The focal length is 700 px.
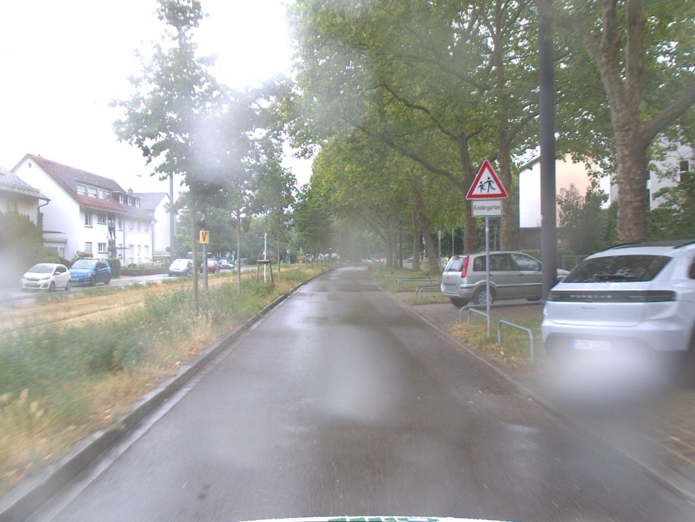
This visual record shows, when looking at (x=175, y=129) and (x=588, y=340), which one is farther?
(x=175, y=129)

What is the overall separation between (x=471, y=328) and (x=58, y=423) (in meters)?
9.94

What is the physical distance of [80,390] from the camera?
6.98 m

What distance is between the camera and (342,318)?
699 inches

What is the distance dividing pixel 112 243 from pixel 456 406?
7103 cm

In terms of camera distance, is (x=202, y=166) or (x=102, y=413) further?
(x=202, y=166)

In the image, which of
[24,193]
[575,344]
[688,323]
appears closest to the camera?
[688,323]

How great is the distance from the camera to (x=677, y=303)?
773cm

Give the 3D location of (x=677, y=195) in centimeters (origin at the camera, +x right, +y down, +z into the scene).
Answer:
(955, -179, 2028)

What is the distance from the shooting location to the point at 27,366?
24.7 feet

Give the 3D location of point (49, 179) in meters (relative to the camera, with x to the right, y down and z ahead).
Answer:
(-27.93, -7.26, 65.60)

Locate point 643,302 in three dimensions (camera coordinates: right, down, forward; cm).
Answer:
(329, 44, 781)

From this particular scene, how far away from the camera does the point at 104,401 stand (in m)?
6.52

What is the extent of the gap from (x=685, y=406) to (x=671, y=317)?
1.02 meters

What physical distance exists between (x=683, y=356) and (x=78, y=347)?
272 inches

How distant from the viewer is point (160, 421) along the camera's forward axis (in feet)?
21.6

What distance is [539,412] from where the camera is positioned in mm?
7390

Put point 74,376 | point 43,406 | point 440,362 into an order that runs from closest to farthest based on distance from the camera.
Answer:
point 43,406
point 74,376
point 440,362

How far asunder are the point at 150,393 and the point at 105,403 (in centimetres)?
86

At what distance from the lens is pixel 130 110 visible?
47.0 feet

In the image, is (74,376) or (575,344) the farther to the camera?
(575,344)

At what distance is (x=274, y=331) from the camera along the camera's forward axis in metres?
14.7

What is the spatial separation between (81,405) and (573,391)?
539 cm
